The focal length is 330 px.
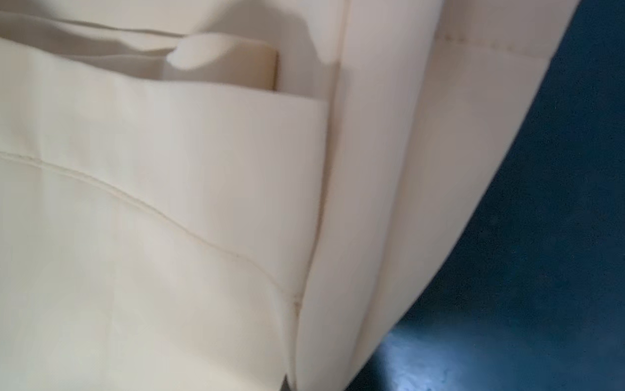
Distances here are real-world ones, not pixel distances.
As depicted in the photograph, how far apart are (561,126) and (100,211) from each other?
0.146 m

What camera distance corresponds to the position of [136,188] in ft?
0.347

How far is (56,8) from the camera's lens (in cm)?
11.2

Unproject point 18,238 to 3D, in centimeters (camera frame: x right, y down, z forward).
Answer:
(-11.3, 1.5, 12.6)

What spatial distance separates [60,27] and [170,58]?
0.152ft

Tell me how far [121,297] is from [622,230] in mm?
156

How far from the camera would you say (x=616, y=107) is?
0.093 meters

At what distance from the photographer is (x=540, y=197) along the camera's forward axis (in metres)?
0.100

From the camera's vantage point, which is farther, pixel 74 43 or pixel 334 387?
pixel 74 43

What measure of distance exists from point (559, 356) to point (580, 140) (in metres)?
0.061

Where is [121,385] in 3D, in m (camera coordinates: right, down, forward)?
(-0.069, 0.064, 0.118)

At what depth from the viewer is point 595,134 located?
0.311 ft

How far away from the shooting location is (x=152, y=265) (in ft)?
0.353

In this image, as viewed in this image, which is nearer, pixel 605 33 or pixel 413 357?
pixel 605 33

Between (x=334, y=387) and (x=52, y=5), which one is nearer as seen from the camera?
(x=334, y=387)

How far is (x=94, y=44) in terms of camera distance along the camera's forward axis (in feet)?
0.356

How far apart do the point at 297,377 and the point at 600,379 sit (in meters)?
0.092

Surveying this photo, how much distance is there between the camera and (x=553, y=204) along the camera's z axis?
0.099m

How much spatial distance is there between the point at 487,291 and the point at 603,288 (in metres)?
0.030

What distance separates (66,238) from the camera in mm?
118

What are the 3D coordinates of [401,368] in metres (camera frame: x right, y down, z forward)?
(0.031, 0.057, 0.116)
